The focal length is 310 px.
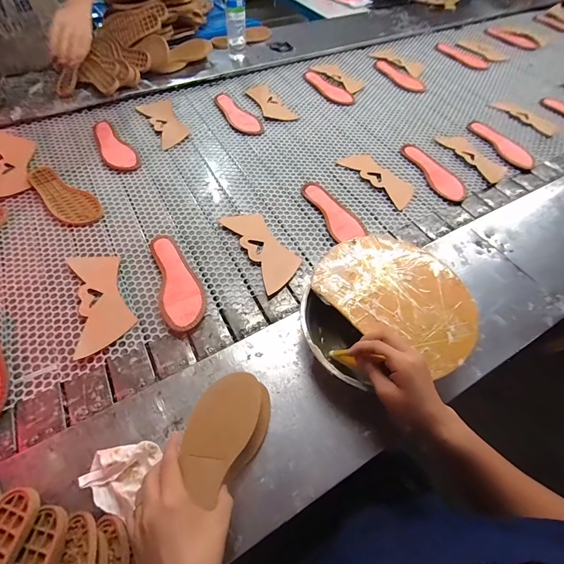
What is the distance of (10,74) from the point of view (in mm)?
871

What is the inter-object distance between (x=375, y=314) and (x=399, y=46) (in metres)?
1.176

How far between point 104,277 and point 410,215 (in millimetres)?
650

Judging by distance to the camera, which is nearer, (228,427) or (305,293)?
(228,427)

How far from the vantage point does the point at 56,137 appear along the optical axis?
2.614 feet

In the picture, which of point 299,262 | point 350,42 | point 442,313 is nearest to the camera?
point 442,313

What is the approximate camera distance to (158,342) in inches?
20.41

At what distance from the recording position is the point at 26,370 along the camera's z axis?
48.3cm

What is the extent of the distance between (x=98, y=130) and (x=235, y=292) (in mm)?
608

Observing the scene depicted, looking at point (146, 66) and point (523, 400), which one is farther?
point (523, 400)

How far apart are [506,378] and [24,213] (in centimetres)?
202.3

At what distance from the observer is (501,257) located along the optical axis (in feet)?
1.992

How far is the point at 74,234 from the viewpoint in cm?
63.7

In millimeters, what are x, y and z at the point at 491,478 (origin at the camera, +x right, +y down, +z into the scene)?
(228, 214, 338)

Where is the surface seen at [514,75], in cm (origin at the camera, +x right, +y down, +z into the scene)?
(80.6, -71.6, 107.7)

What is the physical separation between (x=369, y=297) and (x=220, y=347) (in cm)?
25.6

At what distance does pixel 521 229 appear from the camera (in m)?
0.652

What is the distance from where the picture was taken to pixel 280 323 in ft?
1.697

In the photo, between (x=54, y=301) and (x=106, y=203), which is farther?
(x=106, y=203)

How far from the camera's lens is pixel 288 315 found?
21.59 inches

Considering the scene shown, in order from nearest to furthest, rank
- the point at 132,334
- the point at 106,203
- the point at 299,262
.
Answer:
the point at 132,334, the point at 299,262, the point at 106,203

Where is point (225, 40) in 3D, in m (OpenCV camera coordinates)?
(-0.188, -0.802, 1.027)

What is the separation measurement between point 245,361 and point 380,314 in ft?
0.706
